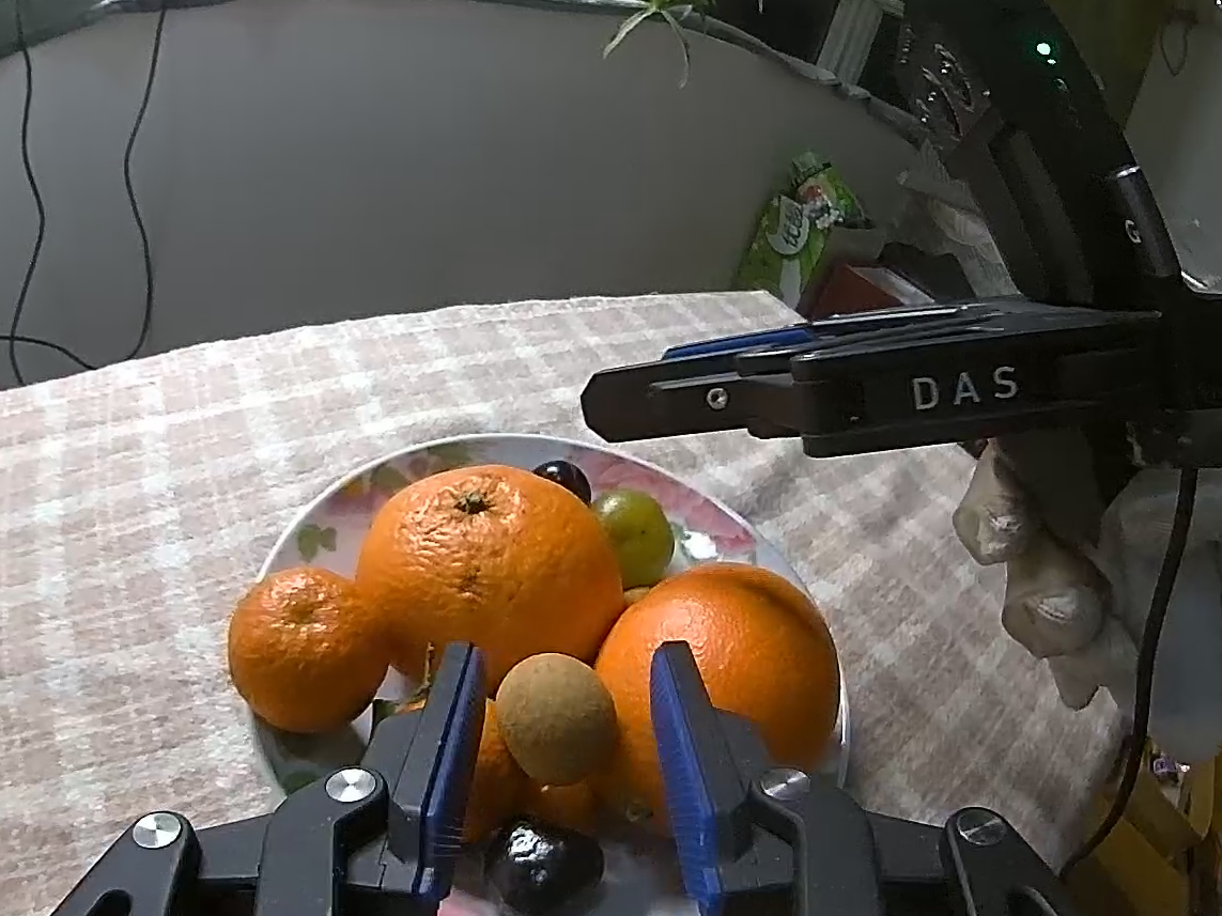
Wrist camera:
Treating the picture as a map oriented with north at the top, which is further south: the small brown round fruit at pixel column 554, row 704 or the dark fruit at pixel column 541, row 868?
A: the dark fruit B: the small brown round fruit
A: the dark fruit
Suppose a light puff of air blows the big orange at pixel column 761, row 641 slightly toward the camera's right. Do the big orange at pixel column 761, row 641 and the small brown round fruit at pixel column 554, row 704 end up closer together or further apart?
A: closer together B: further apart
B: further apart
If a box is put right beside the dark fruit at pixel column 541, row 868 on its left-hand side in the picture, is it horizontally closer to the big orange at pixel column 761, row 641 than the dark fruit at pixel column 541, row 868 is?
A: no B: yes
A: no
